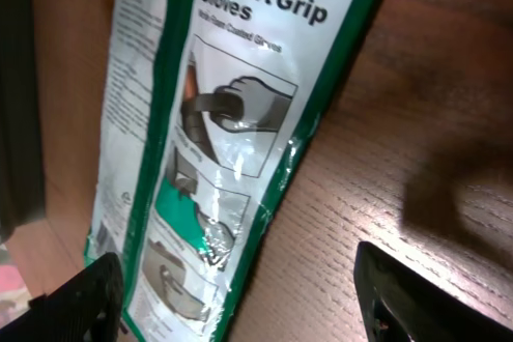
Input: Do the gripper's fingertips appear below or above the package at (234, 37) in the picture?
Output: Below
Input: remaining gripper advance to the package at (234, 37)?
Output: Roughly 5.1 cm
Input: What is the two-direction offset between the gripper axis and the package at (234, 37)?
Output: 0.1 cm to the right, 5.9 cm up
